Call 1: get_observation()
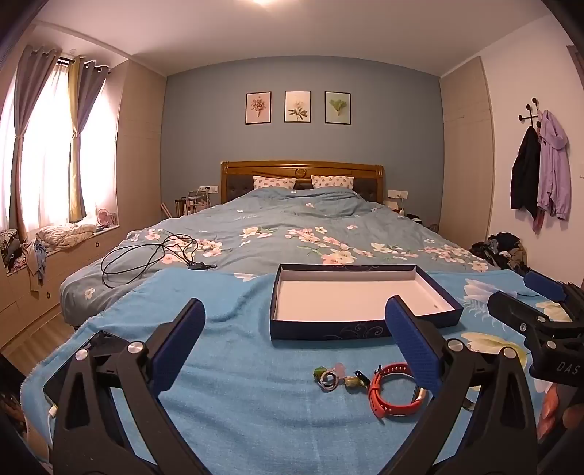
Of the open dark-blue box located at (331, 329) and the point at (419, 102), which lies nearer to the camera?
open dark-blue box located at (331, 329)
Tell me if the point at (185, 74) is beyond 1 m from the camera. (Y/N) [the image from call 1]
Y
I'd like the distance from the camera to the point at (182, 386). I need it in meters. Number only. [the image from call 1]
0.17
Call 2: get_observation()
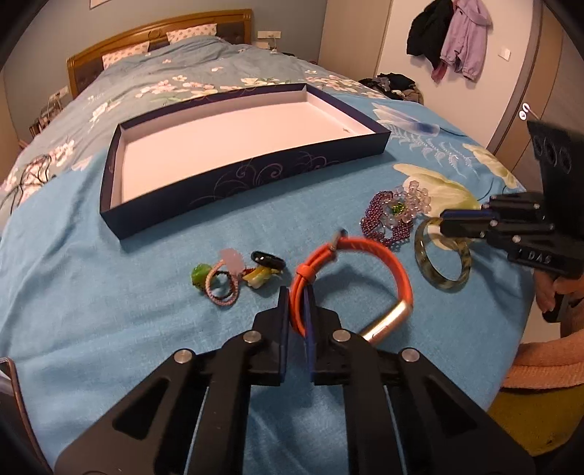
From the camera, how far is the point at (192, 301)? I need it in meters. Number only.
0.12
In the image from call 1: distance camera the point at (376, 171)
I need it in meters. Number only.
2.29
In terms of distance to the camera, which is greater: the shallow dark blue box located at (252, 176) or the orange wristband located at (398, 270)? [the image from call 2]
shallow dark blue box
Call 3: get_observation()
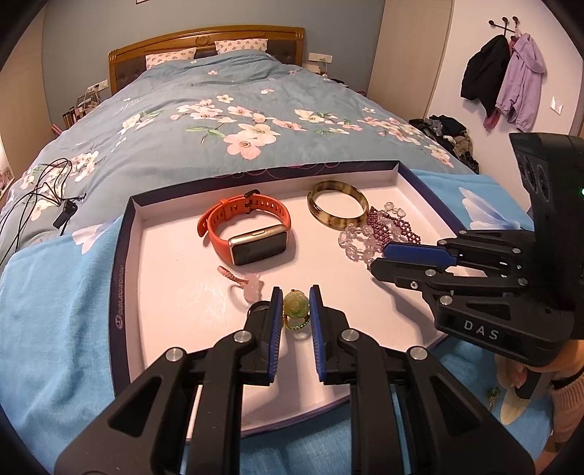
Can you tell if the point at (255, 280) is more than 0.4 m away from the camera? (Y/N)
N
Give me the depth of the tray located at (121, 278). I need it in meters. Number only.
0.12
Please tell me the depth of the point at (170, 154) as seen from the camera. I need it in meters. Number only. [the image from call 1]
2.44
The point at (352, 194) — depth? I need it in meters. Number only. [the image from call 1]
2.10
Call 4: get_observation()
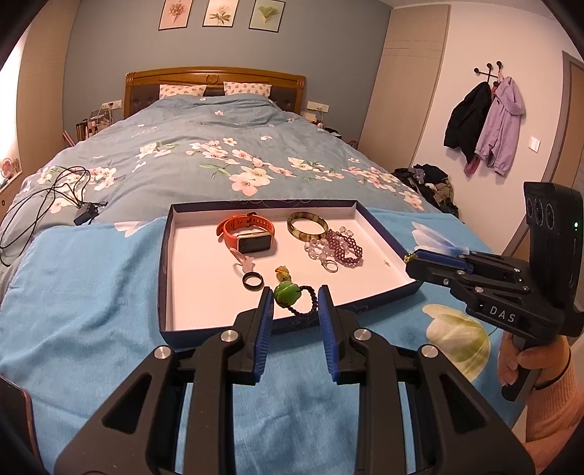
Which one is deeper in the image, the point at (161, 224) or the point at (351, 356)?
point at (161, 224)
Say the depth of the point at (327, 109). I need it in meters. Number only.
2.20
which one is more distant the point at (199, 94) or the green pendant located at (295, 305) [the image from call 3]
point at (199, 94)
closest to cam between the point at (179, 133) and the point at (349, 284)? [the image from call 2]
point at (349, 284)
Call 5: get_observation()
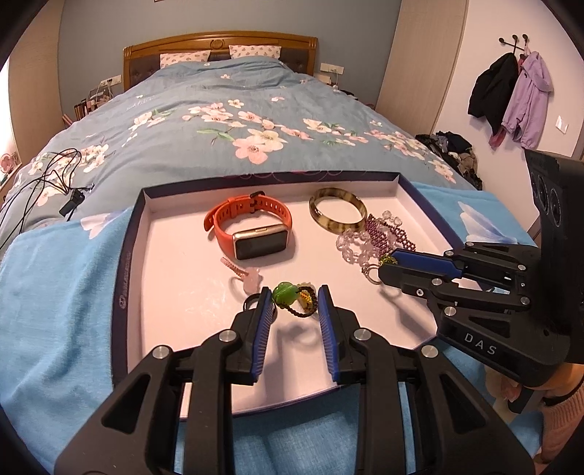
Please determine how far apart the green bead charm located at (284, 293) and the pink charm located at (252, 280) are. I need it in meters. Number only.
0.05
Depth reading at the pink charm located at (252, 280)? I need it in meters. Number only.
0.16
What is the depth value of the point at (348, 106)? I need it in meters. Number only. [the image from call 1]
2.18
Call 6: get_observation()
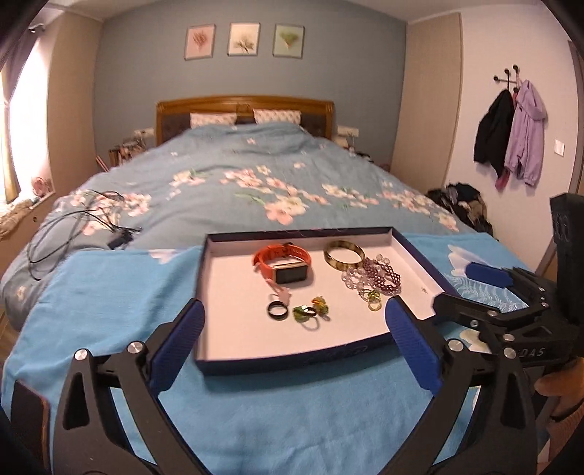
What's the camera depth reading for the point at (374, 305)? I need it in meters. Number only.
0.24
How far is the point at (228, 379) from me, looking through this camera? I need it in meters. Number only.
0.16
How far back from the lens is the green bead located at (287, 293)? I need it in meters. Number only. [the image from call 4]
0.12
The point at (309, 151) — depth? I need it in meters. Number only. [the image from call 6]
1.56
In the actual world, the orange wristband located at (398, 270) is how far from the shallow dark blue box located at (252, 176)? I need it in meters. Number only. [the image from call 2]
0.13
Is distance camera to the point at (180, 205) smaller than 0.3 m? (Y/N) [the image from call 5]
Y
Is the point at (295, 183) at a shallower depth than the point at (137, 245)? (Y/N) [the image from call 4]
N
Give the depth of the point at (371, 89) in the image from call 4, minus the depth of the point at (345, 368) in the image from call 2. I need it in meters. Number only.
2.07
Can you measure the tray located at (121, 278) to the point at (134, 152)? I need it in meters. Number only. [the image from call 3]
0.36
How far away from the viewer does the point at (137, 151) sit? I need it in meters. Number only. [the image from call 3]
0.34
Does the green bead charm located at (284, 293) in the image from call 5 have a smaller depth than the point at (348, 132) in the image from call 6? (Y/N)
Y
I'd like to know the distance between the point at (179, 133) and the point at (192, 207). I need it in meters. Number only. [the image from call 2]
0.14
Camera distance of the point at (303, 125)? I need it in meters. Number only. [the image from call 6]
2.01
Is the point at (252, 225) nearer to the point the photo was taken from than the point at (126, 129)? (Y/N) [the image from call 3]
Y
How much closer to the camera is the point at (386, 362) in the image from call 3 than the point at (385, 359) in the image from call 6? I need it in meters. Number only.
0.11
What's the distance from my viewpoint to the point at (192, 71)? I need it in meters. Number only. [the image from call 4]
1.50
